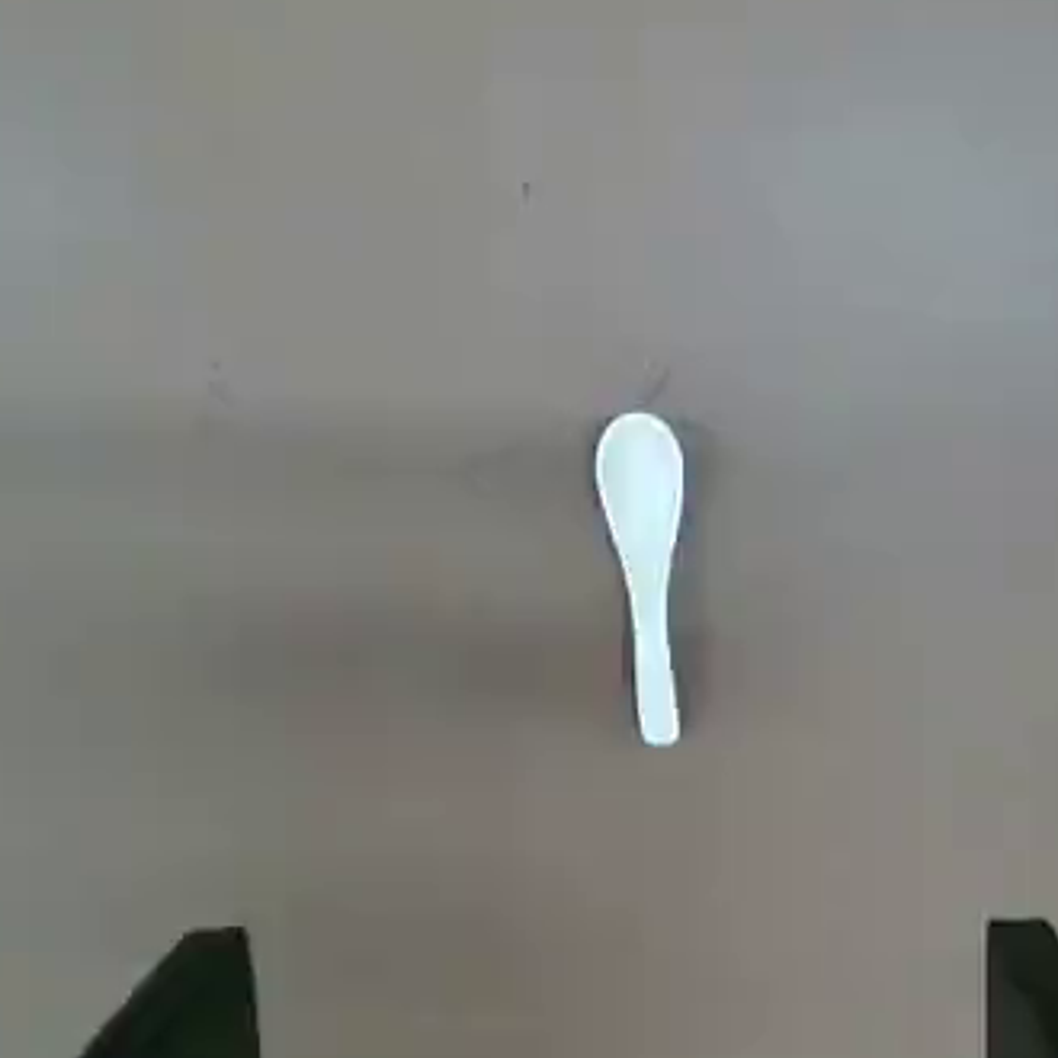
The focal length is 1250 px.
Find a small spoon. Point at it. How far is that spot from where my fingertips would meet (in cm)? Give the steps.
Where the fingertips would meet: at (631, 931), depth ≈ 15.6 cm
Small spoon: at (636, 450), depth ≈ 51.3 cm
Forward = object depth − fingertip depth = 51.3 − 15.6 = 35.7 cm
Right of the fingertips ≈ -1.8 cm
Down from the fingertips ≈ -7.3 cm
Distance = √(forward² + right² + down²) = √(35.7² + (-1.8)² + (-7.3)²) = 36.5 cm
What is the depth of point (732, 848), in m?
0.555
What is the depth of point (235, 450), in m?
0.536
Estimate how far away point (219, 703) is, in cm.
55.3
